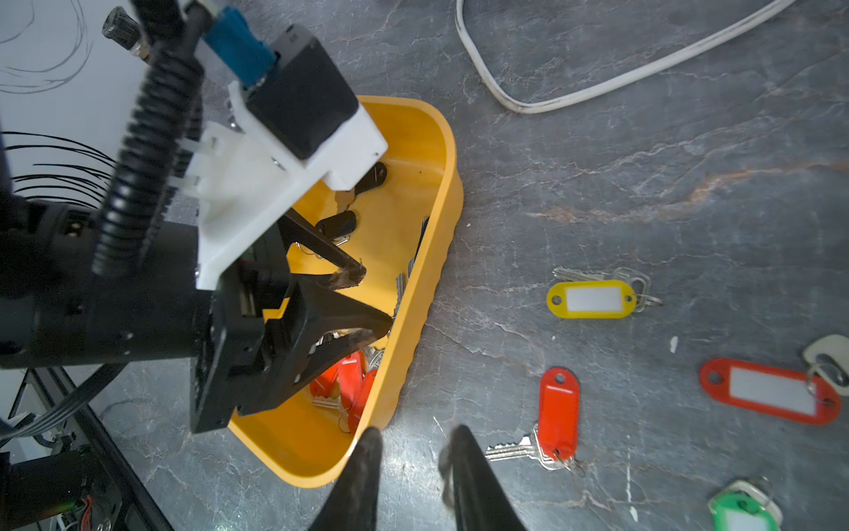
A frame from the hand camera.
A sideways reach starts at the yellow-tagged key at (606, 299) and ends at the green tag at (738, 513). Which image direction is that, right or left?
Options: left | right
right
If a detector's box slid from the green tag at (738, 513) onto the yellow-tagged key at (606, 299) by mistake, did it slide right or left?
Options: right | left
left
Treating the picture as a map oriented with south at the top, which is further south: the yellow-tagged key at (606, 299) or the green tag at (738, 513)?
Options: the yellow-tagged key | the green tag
the yellow-tagged key
